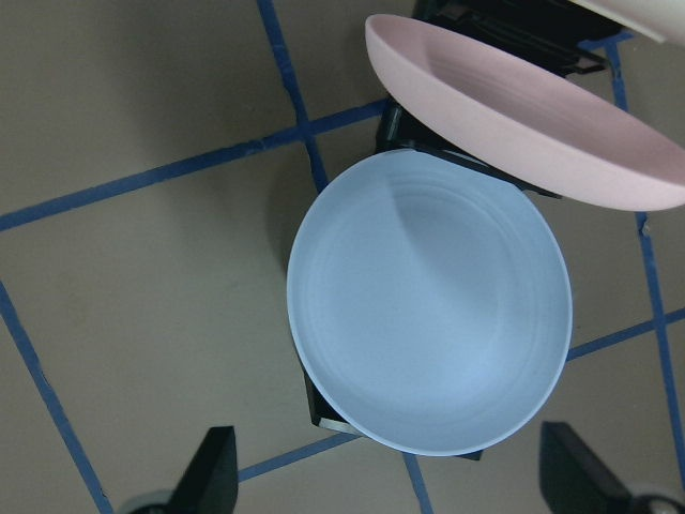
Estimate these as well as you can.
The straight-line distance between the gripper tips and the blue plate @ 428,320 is 204 millimetres.
